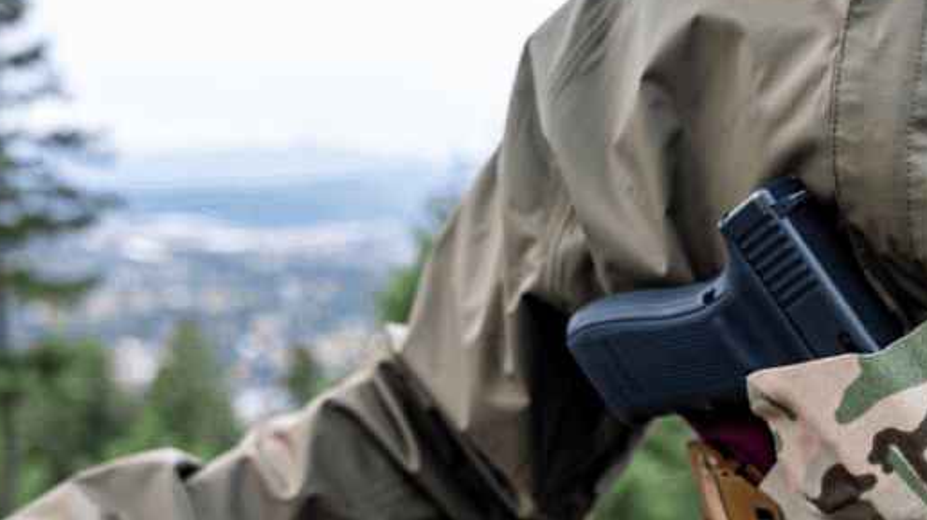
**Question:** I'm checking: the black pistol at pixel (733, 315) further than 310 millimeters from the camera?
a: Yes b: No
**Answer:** a

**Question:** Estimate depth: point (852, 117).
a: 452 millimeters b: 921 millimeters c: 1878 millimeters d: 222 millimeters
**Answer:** a

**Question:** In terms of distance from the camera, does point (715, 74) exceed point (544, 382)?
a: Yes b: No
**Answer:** b

